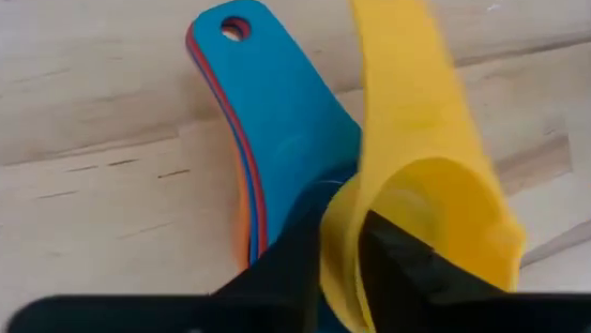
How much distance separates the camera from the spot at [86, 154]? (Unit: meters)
0.154 m.
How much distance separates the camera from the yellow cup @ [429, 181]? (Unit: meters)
0.113 m.
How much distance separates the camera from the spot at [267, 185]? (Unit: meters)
0.118 m.
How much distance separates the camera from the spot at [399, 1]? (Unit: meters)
0.106 m.
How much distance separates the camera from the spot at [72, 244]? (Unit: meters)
0.154 m.
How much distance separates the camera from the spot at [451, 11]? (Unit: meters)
0.215 m.
